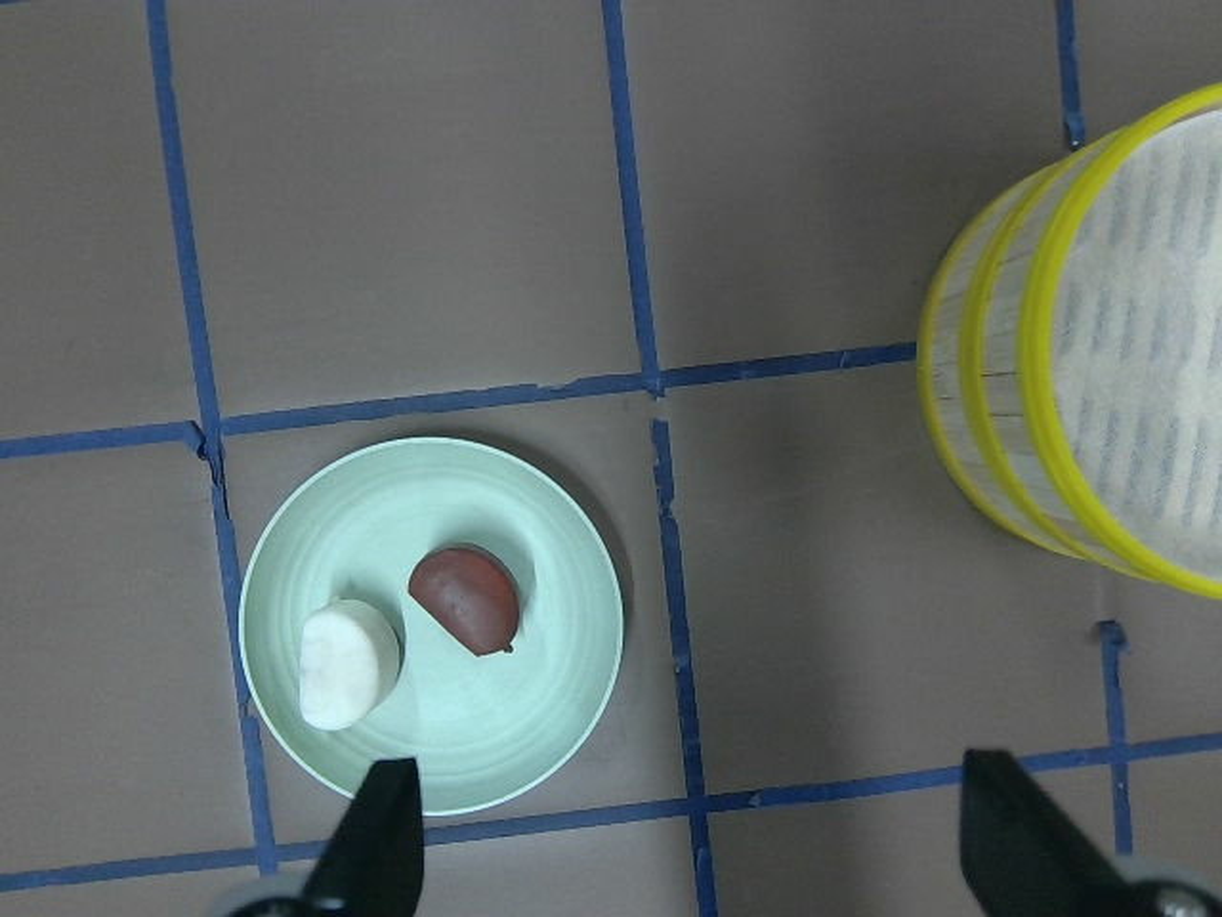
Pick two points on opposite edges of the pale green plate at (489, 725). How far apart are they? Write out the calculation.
Actual size ≈ 19.9 cm
Edges: (247, 580), (617, 667)
Apparent size = √((617 − 247)² + (667 − 580)²) = 380 px
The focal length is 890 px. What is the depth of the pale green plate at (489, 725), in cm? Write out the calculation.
Depth = focal length × actual size ÷ apparent size = 890 × 19.9 ÷ 380 = 46.6 cm
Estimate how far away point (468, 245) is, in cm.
47.8
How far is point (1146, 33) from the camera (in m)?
0.480
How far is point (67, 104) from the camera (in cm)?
46.9
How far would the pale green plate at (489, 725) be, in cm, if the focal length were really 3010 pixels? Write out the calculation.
Depth = focal length × actual size ÷ apparent size = 3010 × 19.9 ÷ 380 = 157.6 cm
